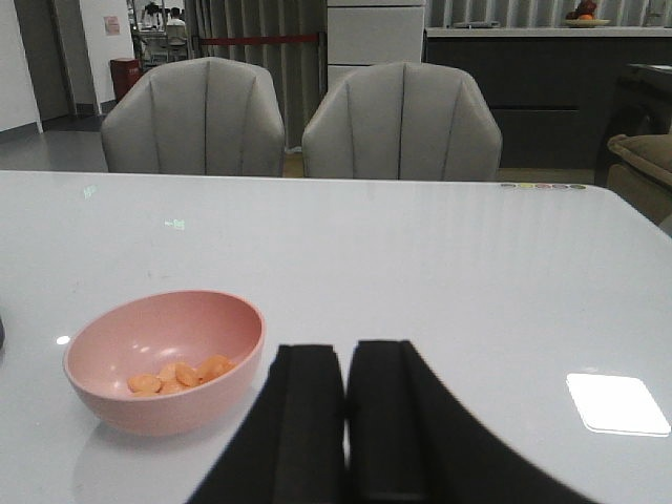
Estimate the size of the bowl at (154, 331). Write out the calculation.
True span ≈ 12.6 cm
Opposite edges: (81, 399), (263, 321)
Span in pixels = √((263 - 81)² + (399 - 321)²) = 198 px
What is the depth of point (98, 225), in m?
0.729
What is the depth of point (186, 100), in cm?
141.1
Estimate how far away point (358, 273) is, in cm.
58.8
